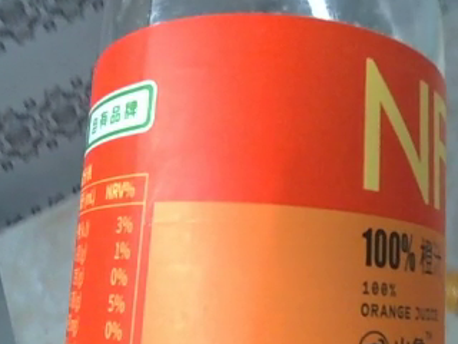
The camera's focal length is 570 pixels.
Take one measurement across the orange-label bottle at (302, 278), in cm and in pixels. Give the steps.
Physical size ≈ 5.0 cm
Endpoints: (73, 278), (443, 279)
Size in the image = √((443 - 73)² + (279 - 278)²) = 370 px
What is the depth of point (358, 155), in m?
0.068
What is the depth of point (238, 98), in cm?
6.6
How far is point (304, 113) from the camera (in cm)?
6.6
